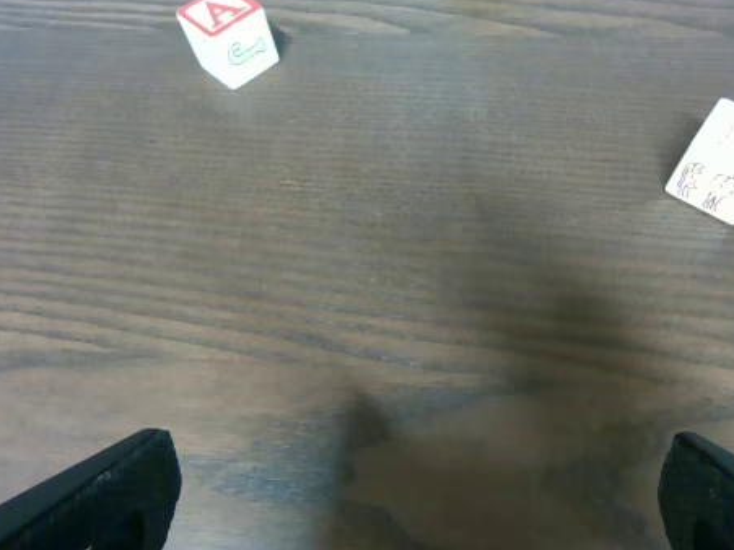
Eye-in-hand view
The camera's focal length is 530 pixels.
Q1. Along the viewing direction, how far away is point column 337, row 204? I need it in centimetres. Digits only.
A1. 22.6

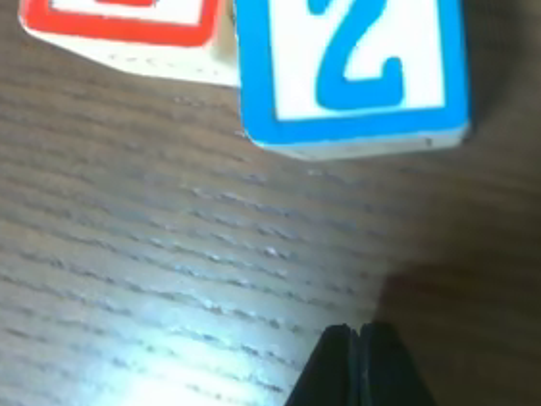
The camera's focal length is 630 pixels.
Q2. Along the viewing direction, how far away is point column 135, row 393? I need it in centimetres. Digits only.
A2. 12.0

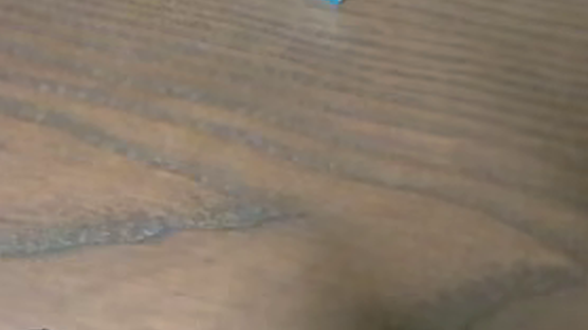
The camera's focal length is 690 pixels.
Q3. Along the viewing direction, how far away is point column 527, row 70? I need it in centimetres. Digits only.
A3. 21.0

